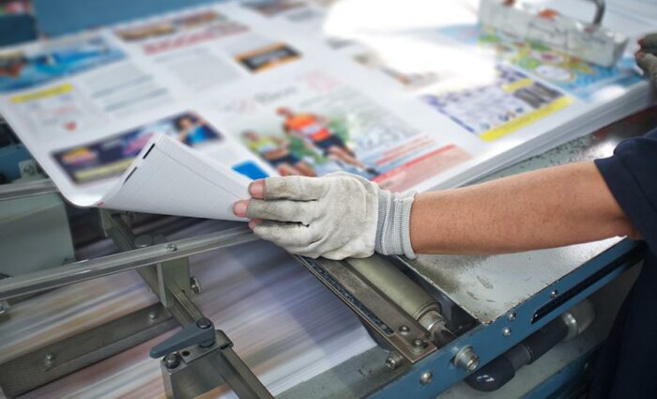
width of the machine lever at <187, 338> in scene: 2.0 cm
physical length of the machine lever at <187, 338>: 7.2 cm
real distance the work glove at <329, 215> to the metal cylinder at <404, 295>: 12.2 cm
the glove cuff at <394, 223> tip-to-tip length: 7.0 cm
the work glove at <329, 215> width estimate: 9.7 cm
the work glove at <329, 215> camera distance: 112.4 cm
